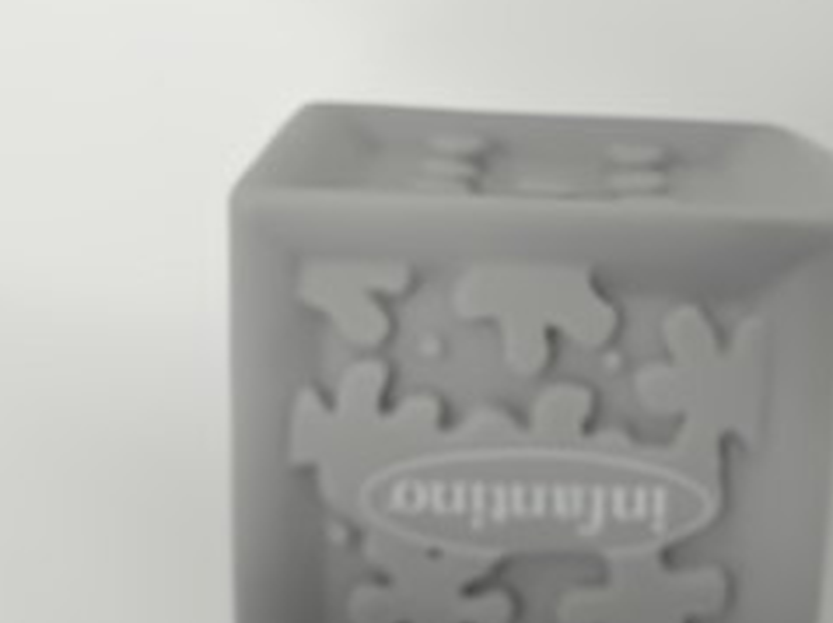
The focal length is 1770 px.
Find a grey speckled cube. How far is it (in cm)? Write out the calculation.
Location: (540, 341)
Edge pixels: (236, 418), (830, 446)
Apparent size = √((830 - 236)² + (446 - 418)²) = 595 px
Physical size ≈ 5.4 cm
Distance = focal length × physical size / apparent size = 1770 × 5.4 / 595 = 16.1 cm
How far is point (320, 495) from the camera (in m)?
0.16
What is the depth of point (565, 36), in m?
0.20
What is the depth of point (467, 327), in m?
0.16
